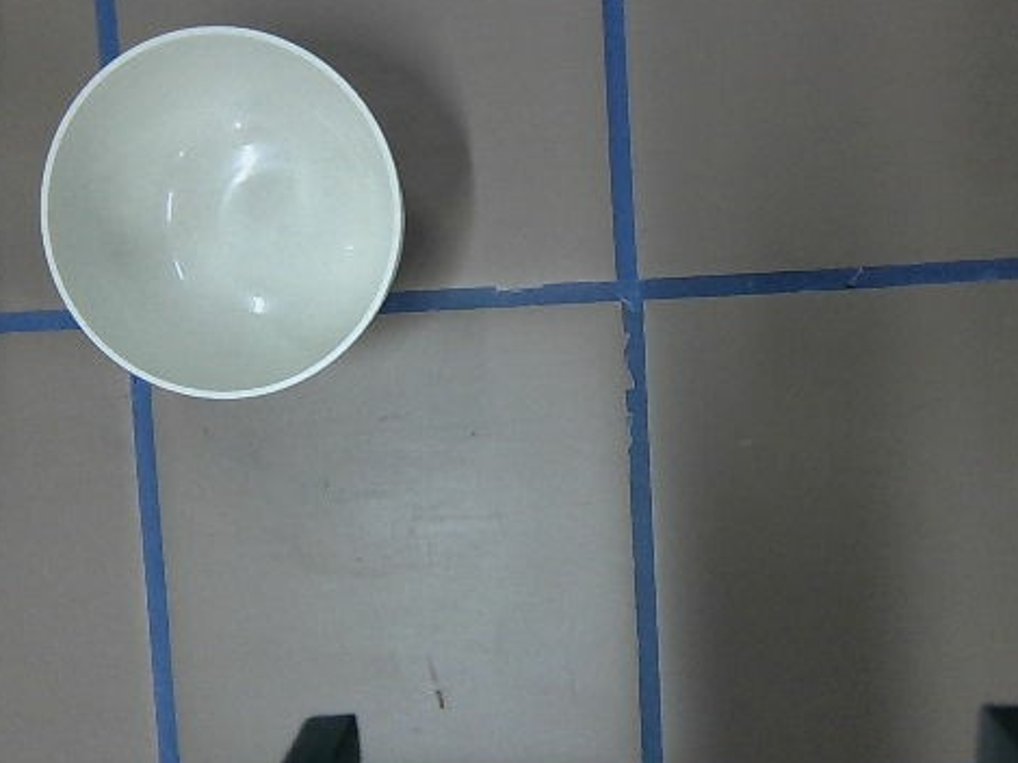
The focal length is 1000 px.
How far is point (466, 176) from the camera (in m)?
0.469
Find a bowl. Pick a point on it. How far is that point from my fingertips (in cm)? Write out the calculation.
Where the fingertips would meet: at (661, 729), depth ≈ 16.0 cm
Bowl: at (224, 215), depth ≈ 47.2 cm
Forward = object depth - fingertip depth = 47.2 - 16.0 = 31.2 cm
Right of the fingertips ≈ -18.3 cm
Down from the fingertips ≈ -12.9 cm
Straight-line distance = sqrt(forward^2 + right^2 + down^2) = sqrt(31.2^2 + (-18.3)^2 + (-12.9)^2) = 38.4 cm
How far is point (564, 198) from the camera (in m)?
0.466
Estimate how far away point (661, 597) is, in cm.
48.0
